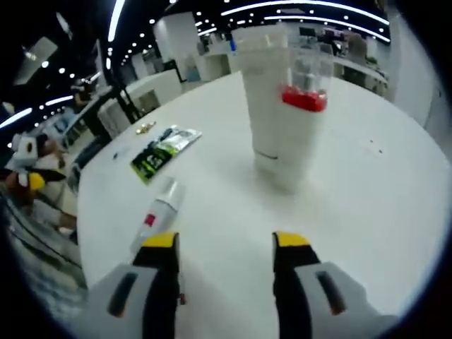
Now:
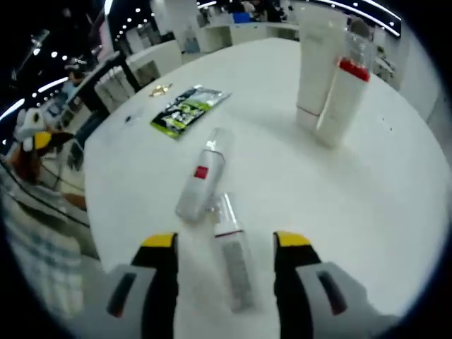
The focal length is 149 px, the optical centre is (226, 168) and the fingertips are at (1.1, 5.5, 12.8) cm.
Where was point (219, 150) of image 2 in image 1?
[169, 201]
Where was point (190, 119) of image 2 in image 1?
[159, 164]
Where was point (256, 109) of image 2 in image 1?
[220, 152]
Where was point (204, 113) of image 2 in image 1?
[172, 157]
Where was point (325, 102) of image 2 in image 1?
[278, 143]
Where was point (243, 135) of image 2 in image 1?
[201, 183]
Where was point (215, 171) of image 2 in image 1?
[162, 220]
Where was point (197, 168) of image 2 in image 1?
[147, 216]
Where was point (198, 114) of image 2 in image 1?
[166, 158]
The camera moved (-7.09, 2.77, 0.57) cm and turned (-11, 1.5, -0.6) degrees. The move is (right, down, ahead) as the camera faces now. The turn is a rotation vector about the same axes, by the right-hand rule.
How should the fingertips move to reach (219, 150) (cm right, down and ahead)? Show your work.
In image 1: (169, 201)
Lens distortion: too large to triangulate
Depth: about 17.5 cm
Right of the camera = (x - centre x) * depth / focal length = (219 - 226) * 17.5 / 149 = -0.8 cm
Down from the camera = (y - centre y) * depth / focal length = (150 - 168) * 17.5 / 149 = -2.1 cm
Offset = (right, down, depth) - fingertips = (-0.8, -2.1, 17.5) - (1.1, 5.5, 12.8) = (-1.9, -7.6, 4.7) cm
Is that point where the fingertips would close? no
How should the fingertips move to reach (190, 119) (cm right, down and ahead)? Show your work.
In image 1: (159, 164)
Lens distortion: too large to triangulate
Depth: about 25.2 cm
Right of the camera: about -6.5 cm
Down from the camera: about -8.8 cm
Offset = (right, down, depth) - fingertips = (-6.5, -8.8, 25.2) - (1.1, 5.5, 12.8) = (-7.6, -14.3, 12.4) cm
Is that point where the fingertips would close? no
